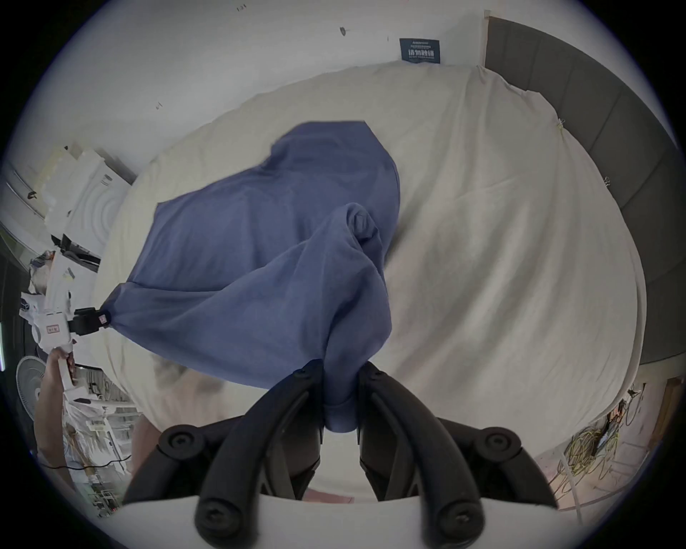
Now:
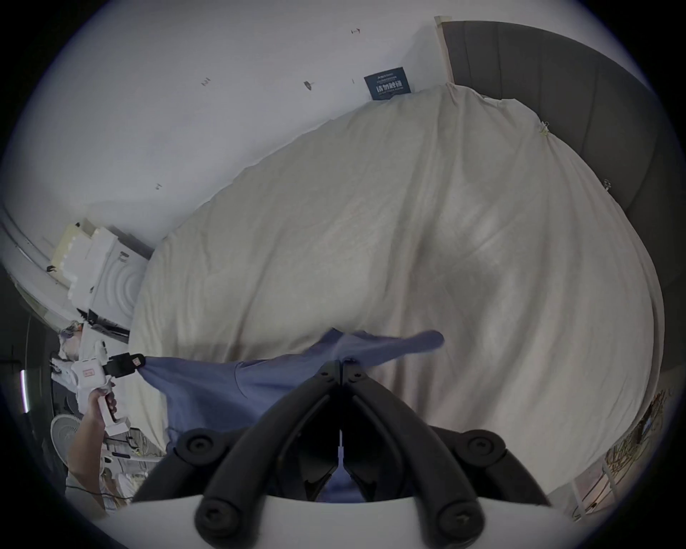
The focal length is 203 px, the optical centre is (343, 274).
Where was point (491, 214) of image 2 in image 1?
[506, 164]
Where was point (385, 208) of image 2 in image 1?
[409, 135]
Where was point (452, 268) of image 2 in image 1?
[470, 192]
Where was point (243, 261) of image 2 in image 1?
[245, 165]
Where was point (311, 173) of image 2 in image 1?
[333, 100]
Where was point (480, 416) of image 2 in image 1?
[494, 335]
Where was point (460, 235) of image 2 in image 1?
[478, 169]
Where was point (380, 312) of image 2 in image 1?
[398, 214]
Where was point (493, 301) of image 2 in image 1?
[505, 227]
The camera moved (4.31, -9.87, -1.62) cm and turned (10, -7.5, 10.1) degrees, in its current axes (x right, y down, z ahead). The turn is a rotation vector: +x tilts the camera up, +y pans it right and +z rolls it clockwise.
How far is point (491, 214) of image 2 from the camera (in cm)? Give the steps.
In image 1: (506, 164)
Lens distortion: too large to triangulate
Depth by eye ≈ 24.1 cm
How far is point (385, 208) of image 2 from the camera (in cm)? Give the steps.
In image 1: (409, 135)
Lens distortion: too large to triangulate
Depth by eye ≈ 33.0 cm
